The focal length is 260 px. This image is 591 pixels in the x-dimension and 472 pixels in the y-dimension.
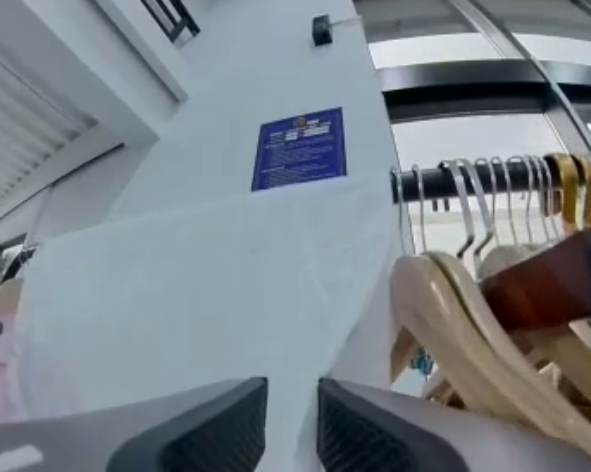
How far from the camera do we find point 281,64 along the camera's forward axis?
1090mm

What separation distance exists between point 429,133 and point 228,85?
1.002 metres

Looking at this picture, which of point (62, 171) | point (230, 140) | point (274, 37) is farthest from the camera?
point (62, 171)

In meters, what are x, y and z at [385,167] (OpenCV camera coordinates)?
(0.247, -0.190, 0.692)

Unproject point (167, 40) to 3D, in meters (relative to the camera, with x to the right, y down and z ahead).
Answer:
(-0.659, -1.033, 1.117)

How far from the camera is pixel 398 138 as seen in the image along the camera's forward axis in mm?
1185

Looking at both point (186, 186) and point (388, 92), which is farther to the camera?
point (388, 92)

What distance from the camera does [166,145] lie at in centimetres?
113.4

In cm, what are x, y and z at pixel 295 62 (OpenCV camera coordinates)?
(0.1, -77.7, 106.0)

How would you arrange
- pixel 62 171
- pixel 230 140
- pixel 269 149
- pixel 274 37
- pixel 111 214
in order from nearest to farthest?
pixel 269 149
pixel 230 140
pixel 111 214
pixel 274 37
pixel 62 171

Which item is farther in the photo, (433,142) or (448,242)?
(433,142)

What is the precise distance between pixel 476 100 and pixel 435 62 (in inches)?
11.52

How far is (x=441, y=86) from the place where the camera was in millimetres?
1073

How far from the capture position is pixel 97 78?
858mm

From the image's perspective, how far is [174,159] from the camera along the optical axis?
41.52 inches

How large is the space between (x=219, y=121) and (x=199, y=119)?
153 mm

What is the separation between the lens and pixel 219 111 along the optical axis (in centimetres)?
108.9

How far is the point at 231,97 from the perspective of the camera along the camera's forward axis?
110.6 centimetres

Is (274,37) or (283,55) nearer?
(283,55)

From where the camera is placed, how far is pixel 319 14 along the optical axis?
1.234 m

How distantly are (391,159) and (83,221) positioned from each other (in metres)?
1.490

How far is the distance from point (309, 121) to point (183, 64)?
0.939 metres

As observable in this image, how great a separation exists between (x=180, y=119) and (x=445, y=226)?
130.3 centimetres
